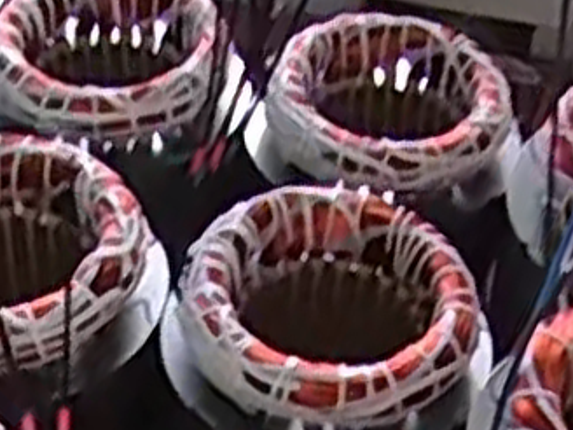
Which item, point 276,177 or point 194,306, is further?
point 276,177

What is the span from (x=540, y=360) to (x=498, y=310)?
16.0 cm

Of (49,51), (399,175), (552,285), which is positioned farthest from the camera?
(49,51)

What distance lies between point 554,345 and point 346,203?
133 millimetres

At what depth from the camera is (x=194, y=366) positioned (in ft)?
1.754

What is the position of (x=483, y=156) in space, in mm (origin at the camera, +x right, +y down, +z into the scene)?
(105, -31, 652)

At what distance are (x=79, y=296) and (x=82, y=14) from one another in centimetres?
25.1

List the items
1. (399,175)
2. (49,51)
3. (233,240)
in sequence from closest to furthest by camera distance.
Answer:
(233,240) → (399,175) → (49,51)

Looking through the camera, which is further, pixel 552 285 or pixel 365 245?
pixel 365 245

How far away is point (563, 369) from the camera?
50.5cm

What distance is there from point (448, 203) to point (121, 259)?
193mm

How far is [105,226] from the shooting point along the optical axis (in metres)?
0.570

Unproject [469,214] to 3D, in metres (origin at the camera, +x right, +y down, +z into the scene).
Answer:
(0.099, 0.000, 0.662)

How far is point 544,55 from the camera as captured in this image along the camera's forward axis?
2.211 m

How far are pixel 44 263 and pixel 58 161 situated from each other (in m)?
0.066

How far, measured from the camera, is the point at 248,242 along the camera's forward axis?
0.577 metres

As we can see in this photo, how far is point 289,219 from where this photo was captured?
23.45 inches

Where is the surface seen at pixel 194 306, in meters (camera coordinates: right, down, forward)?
(-0.040, 0.040, 0.541)

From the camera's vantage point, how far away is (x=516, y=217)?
625 mm

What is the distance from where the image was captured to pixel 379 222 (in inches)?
23.61

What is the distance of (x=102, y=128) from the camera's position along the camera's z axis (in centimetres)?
63.8

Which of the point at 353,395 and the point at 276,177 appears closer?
the point at 353,395
